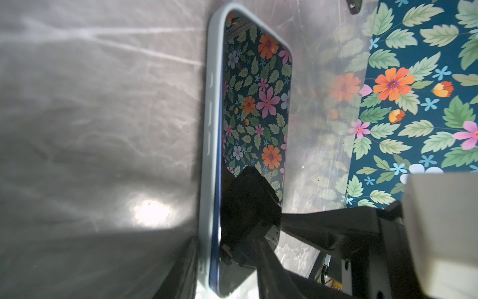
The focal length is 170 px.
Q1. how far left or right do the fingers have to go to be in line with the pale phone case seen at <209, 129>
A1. Left: 10 millimetres

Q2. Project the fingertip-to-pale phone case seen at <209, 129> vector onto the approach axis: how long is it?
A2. ~20 millimetres

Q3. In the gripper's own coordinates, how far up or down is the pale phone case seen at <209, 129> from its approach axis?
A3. Up: 58 millimetres

